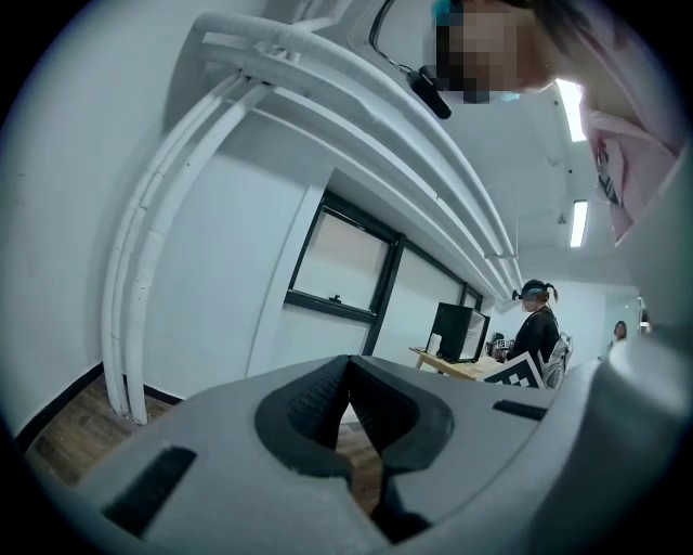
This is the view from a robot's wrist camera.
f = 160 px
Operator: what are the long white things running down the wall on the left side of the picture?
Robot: those are white pipes.
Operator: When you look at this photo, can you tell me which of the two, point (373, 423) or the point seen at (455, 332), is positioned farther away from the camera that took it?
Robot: the point seen at (455, 332)
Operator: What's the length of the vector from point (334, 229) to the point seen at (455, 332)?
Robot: 4.5 ft
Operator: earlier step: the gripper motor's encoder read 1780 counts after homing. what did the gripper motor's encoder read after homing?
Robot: 1780 counts
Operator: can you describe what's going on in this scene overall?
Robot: it's a wide fisheye view of a white room with a wooden-looking floor, pipes along the wall and ceiling, and dark-framed windows. a grey gripper with black jaws fills the bottom, and someone in pink is leaning in close at the top right. further back, a person in dark clothes with headgear is by a wooden table with a black box-like object on it.
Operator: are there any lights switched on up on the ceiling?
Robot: yes, there are bright light panels on the ceiling.
